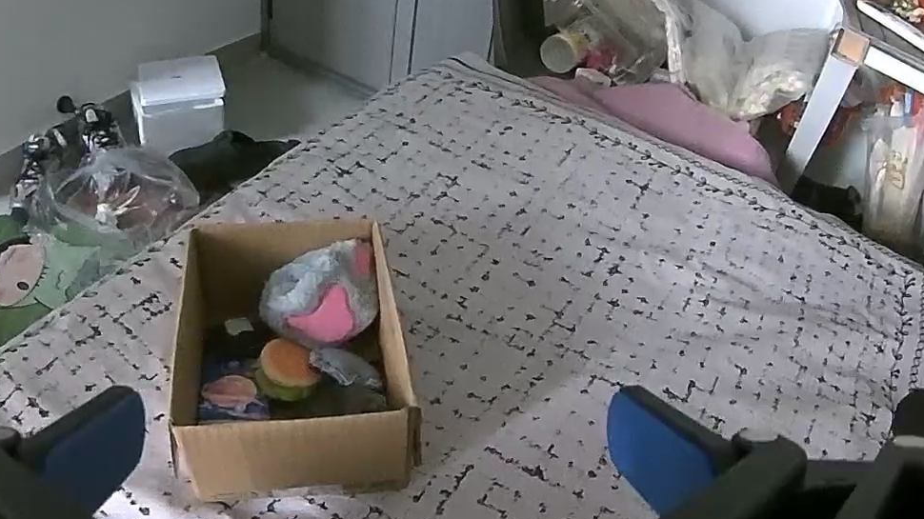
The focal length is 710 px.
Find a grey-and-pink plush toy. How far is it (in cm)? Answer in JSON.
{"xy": [319, 297], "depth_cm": 52.1}
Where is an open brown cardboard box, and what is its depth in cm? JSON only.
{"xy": [291, 349], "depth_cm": 52.2}
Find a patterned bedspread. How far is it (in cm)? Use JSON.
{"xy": [577, 234], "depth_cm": 70.6}
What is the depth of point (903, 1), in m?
0.760
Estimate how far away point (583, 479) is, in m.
0.479
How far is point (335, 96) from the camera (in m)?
1.796
